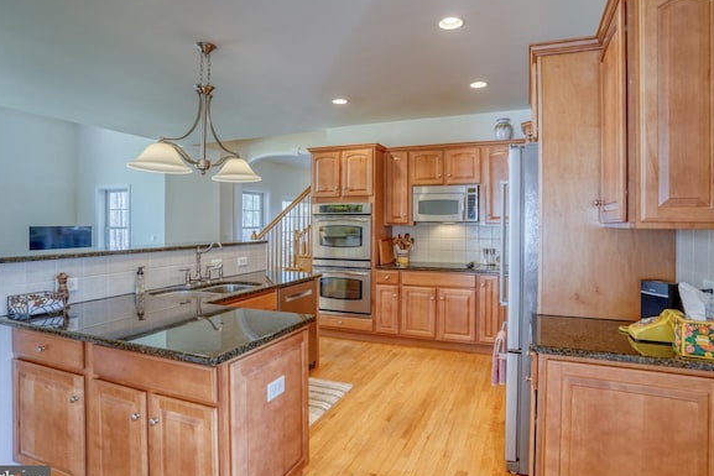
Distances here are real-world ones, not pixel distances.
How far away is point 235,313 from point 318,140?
4533 millimetres

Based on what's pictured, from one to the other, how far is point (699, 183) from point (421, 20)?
1789 millimetres

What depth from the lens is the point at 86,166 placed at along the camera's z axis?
7.79 m

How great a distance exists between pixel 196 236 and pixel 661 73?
7045mm

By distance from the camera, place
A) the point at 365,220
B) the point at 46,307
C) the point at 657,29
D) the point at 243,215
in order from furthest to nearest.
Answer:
the point at 243,215, the point at 365,220, the point at 46,307, the point at 657,29

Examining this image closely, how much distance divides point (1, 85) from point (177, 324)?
12.6ft

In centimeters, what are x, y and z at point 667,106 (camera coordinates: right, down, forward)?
(114, -48, 142)

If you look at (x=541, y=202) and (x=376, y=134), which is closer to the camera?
(x=541, y=202)

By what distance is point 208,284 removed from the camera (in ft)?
9.87

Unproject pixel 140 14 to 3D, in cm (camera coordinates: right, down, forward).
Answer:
(-135, -140, 245)

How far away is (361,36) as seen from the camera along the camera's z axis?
269 centimetres

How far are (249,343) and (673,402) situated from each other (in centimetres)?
159

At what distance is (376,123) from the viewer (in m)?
5.05

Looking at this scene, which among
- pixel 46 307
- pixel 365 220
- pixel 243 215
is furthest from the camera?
pixel 243 215

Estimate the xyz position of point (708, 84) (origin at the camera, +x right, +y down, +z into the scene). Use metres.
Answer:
(1.25, -0.55, 1.38)

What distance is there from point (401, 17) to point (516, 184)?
126 centimetres

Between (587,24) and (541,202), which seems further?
(587,24)

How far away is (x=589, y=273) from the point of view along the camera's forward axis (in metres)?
2.04

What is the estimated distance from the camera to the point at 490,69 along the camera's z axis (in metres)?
3.26

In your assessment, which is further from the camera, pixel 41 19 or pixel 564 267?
pixel 41 19

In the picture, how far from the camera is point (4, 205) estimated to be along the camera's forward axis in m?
6.82

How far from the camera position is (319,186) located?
4.79 meters

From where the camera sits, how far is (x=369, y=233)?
4518 mm
